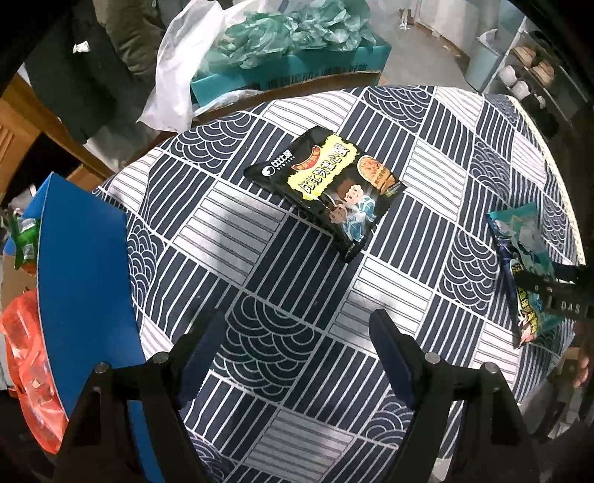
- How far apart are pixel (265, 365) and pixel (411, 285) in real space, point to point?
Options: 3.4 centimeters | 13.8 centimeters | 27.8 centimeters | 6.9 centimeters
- 13.8 centimeters
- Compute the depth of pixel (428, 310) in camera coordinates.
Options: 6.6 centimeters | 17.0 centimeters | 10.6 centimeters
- 17.0 centimeters
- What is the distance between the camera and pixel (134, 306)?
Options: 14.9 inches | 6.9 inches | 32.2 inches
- 6.9 inches
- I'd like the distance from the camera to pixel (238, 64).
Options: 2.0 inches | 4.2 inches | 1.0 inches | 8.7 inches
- 8.7 inches
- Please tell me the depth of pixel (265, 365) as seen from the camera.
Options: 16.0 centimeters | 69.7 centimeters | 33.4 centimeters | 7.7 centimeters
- 16.0 centimeters
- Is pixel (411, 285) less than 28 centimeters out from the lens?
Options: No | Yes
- Yes
